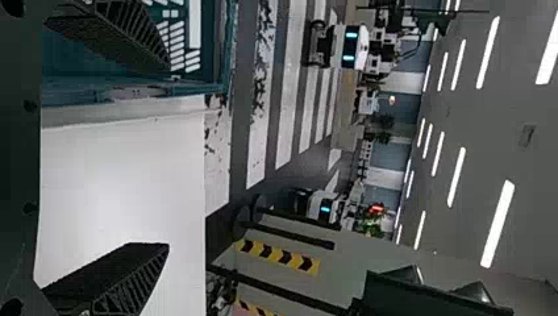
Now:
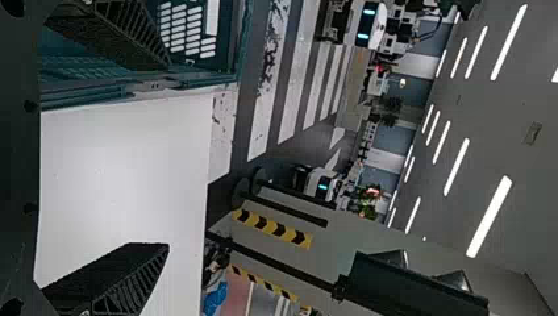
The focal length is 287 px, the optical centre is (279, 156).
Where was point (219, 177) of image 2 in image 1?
[218, 208]
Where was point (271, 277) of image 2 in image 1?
[281, 308]
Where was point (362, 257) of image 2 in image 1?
[373, 277]
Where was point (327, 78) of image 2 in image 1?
[318, 101]
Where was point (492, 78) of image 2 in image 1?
[478, 86]
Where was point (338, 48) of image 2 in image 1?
[326, 71]
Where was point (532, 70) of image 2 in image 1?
[515, 75]
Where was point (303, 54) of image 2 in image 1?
[292, 80]
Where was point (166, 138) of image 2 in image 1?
[157, 161]
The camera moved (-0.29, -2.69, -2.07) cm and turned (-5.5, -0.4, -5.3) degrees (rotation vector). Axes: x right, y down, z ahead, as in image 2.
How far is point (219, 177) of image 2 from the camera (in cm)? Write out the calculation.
Match in image 1: (218, 208)
Lens distortion: small
Without the rotation = (218, 208) rotated by (5.5, 0.4, 5.3) degrees = (218, 174)
Shift in y = 174 - 177 = -3 px, too small to triangulate
Depth by eye ≈ 233.5 cm
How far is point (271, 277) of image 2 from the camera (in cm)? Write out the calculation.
Match in image 1: (281, 308)
Lens distortion: small
Without the rotation = (281, 308) rotated by (5.5, 0.4, 5.3) degrees = (271, 274)
Shift in y = 274 - 277 = -3 px, too small to triangulate
Depth by eye ≈ 278.5 cm
